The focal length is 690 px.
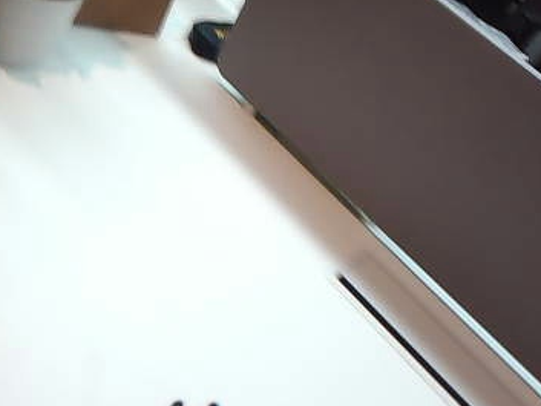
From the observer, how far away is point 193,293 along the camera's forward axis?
81.0 cm

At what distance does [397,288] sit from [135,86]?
18.98 inches

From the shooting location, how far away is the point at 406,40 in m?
0.895

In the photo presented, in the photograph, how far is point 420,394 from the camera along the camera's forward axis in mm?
865

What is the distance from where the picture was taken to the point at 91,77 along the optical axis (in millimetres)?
1000

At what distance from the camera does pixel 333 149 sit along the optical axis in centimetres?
102.5

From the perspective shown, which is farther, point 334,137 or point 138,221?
point 334,137

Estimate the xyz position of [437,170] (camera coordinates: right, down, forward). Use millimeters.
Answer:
(220, -43, 920)

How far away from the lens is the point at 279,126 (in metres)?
1.083

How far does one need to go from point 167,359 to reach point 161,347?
1.5 cm

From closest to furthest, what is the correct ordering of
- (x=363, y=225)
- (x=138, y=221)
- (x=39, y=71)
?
(x=138, y=221) < (x=39, y=71) < (x=363, y=225)

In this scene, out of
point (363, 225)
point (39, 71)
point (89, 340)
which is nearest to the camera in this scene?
point (89, 340)

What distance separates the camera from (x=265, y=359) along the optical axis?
2.602 feet

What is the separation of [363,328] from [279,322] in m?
0.122

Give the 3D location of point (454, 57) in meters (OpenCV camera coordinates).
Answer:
(0.229, -0.181, 0.862)

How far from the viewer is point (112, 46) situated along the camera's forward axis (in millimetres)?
1077

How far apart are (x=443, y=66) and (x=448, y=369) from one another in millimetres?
388

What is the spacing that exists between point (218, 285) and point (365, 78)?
350mm

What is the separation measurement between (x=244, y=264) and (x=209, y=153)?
0.199m

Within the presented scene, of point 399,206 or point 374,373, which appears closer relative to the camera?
point 374,373

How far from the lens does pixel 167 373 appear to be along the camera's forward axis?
725 millimetres

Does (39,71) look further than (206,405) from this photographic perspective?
Yes

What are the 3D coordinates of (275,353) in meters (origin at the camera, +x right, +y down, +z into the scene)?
(0.005, 0.171, 0.806)
